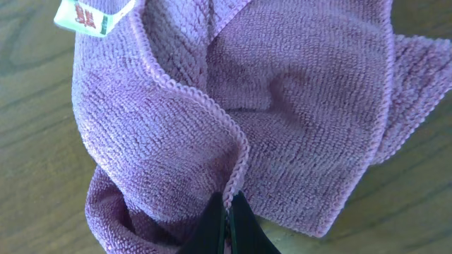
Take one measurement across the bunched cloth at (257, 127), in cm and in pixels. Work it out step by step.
True size ≈ 14.1 cm
Opposite edges: (78, 127), (417, 127)
Apparent size = 417 − 78 = 339 px
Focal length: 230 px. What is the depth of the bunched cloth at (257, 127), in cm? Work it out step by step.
Depth = focal length × true size / apparent size = 230 × 14.1 / 339 = 9.6 cm
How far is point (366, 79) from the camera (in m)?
0.096
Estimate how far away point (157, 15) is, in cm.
10.8
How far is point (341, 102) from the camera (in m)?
0.098
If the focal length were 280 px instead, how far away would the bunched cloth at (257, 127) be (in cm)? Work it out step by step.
Depth = focal length × true size / apparent size = 280 × 14.1 / 339 = 11.6 cm
